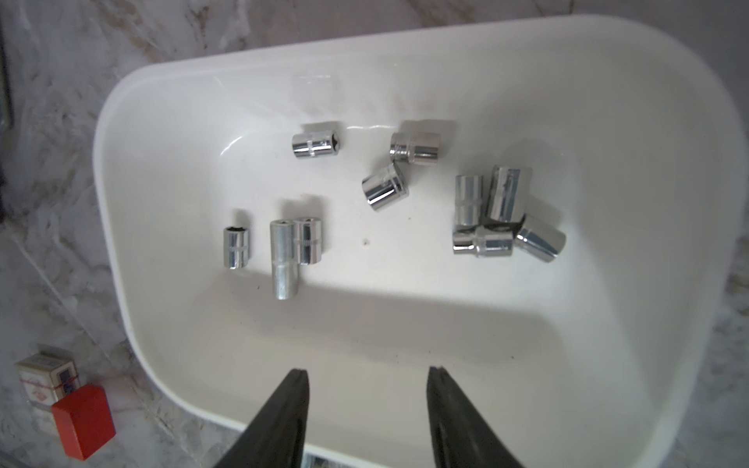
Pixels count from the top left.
Please report the left/right offset of the small socket at (308,238) from the gripper.
A. right: 39 mm
B. left: 39 mm
B. left: 39 mm
How far forward along the tool axis does the small socket at (308,238) sit relative to the gripper's fingertips?
A. 52 mm
B. 84 mm
B. 84 mm
Before grasping the short shiny socket at (316,143), should you move the gripper right?
A. Yes
B. No
B. No
